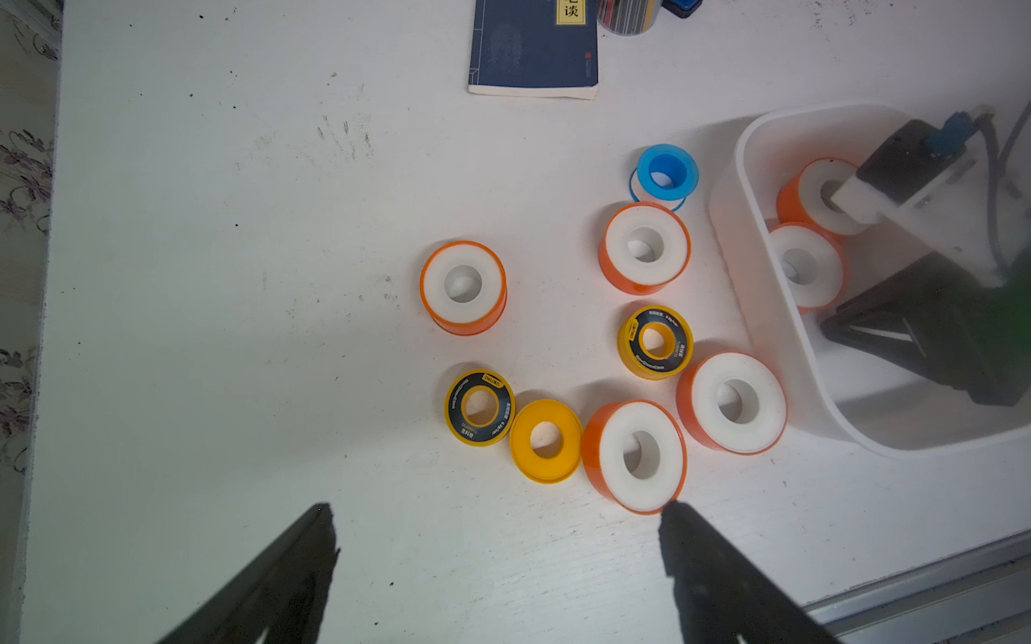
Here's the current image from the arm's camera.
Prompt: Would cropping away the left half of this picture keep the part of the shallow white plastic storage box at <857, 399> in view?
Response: Yes

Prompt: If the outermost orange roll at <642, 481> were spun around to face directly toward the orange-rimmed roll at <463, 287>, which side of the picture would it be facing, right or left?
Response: Left

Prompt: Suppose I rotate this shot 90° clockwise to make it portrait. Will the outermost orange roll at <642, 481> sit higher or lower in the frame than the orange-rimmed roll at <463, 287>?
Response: Lower

